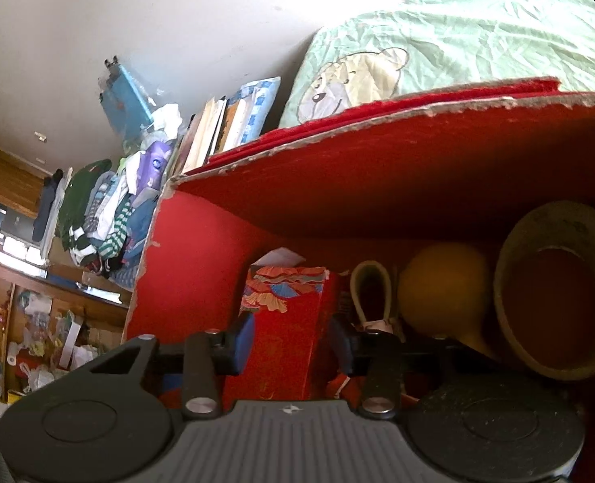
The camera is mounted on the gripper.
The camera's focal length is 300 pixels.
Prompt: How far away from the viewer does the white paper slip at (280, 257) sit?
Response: 9.1 inches

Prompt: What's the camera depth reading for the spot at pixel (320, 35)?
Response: 16.3 inches

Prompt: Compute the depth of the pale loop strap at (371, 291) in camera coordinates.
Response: 6.9 inches

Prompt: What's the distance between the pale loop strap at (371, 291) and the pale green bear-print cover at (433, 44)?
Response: 11.2 inches

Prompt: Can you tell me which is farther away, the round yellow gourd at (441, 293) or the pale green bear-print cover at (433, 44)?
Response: The pale green bear-print cover

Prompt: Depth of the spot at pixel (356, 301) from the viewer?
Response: 6.6 inches

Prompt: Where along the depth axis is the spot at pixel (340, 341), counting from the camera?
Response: 4.1 inches

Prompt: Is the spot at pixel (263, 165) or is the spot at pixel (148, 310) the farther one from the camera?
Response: The spot at pixel (148, 310)

